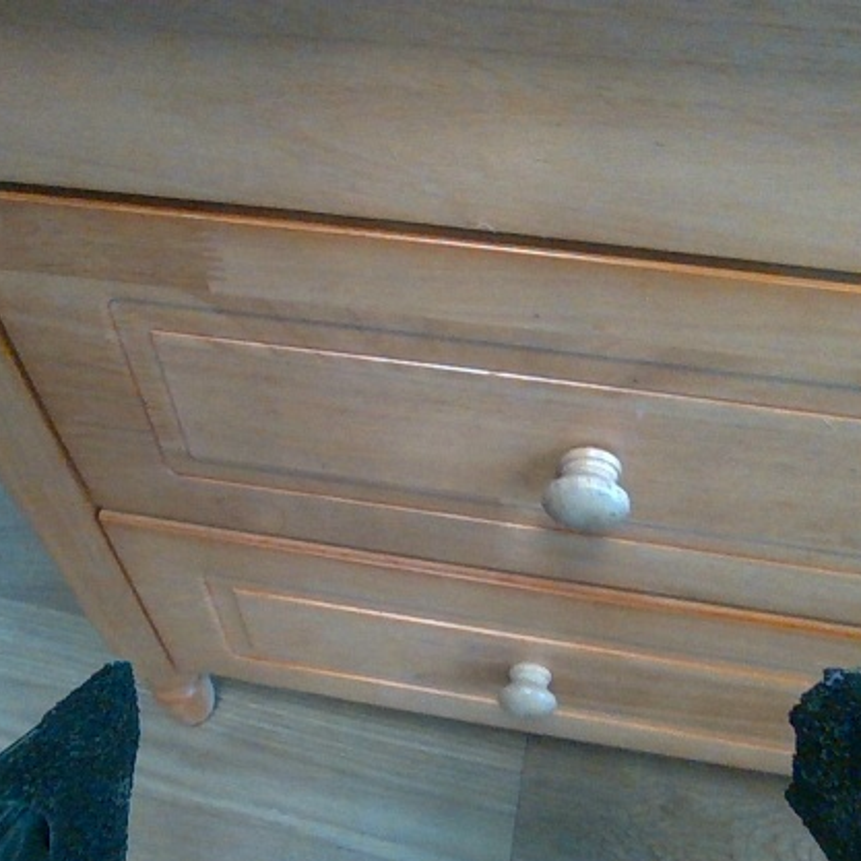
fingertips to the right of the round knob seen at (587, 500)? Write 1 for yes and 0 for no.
0
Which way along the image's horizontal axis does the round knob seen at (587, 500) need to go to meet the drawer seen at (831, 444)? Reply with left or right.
right
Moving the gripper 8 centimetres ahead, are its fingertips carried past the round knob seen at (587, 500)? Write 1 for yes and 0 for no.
0
